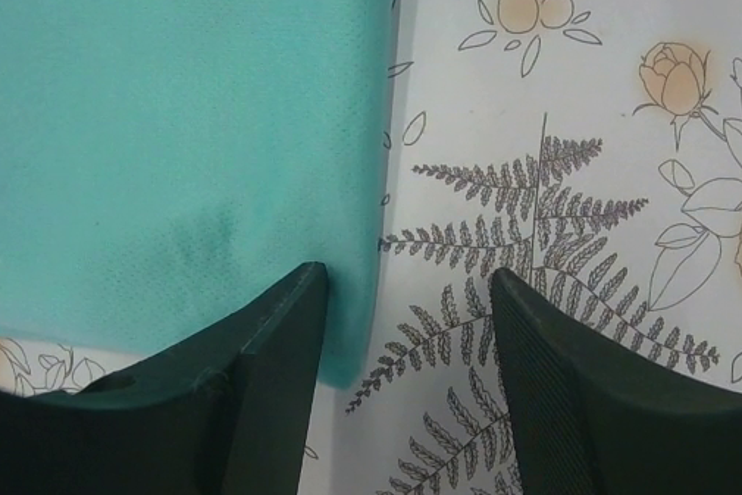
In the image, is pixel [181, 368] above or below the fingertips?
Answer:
below
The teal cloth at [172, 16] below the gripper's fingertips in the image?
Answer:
no
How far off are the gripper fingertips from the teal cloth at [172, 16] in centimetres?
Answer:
9.5cm
